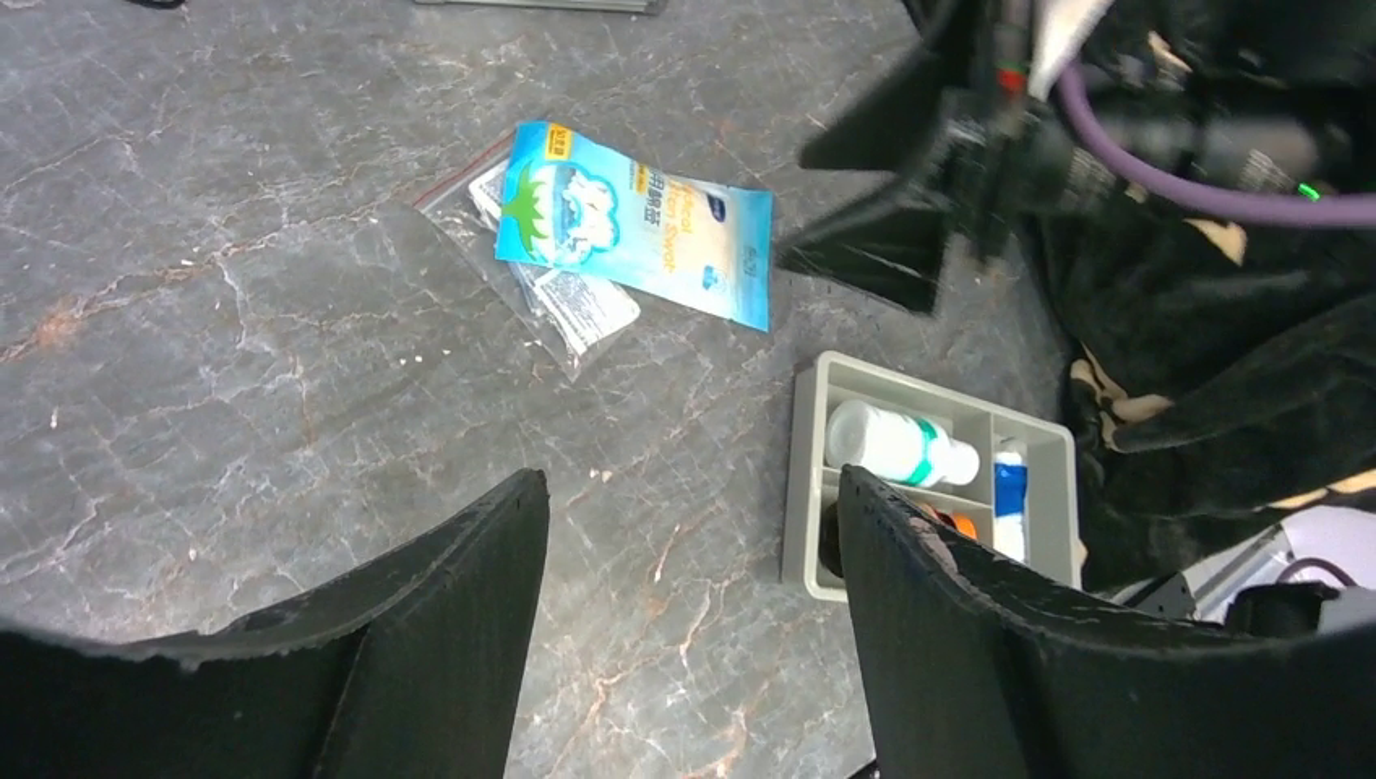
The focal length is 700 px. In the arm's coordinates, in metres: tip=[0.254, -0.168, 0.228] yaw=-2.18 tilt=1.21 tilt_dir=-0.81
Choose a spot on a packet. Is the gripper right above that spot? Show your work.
Packet: pixel (690, 241)
Spot straight below the gripper: (482, 545)
Gap right in the image ~ 0.101 m
Gap up in the image ~ 0.175 m
Image right, in the arm's axes = (cos(yaw), sin(yaw)) = (cos(-2.18), sin(-2.18)) = (-0.572, -0.820)
Image up, in the arm's axes = (-sin(yaw), cos(yaw)) = (0.820, -0.572)
Move = gap right * image right + gap up * image up = 0.101 * (-0.572, -0.820) + 0.175 * (0.820, -0.572) = (0.086, -0.183) m
Target = tip + move = (0.254, -0.168) + (0.086, -0.183) = (0.340, -0.351) m
Distance to move = sqrt(0.086**2 + (-0.183)**2) = 0.202 m
Lined up (within 0.02 m)? 0.202 >= 0.02, so no
